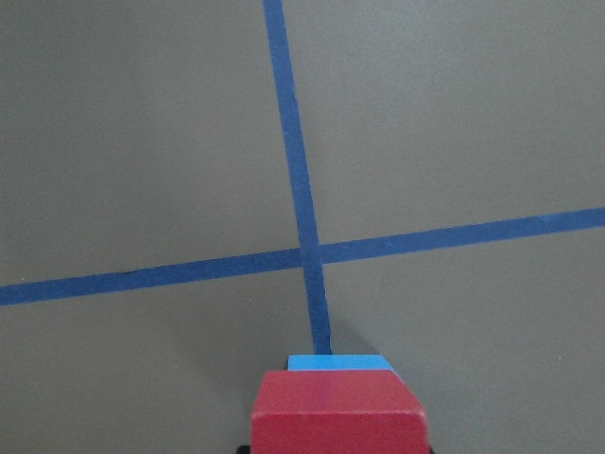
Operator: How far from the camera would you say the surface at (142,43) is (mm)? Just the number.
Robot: 231
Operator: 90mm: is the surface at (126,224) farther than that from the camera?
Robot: yes
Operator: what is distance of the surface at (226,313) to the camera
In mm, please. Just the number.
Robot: 226
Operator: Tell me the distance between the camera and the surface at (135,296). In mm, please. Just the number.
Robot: 226
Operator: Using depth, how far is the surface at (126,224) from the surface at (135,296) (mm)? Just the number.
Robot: 37
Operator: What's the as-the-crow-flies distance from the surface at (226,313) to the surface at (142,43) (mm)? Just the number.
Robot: 149
